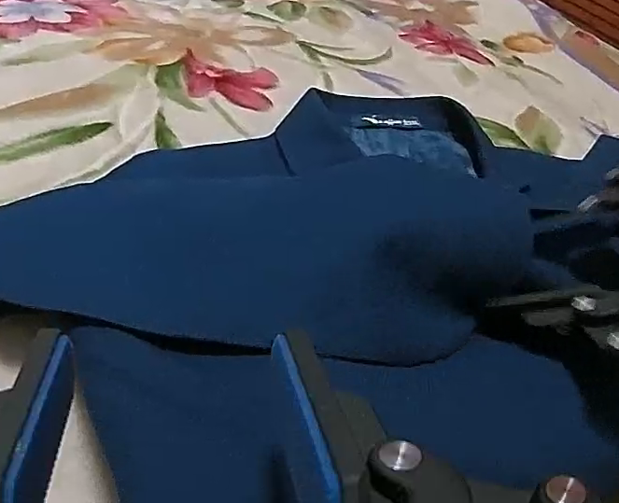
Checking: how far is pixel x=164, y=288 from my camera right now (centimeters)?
Approximately 21.1 centimeters.

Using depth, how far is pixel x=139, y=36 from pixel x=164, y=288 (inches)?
Around 15.7 inches, point to point.

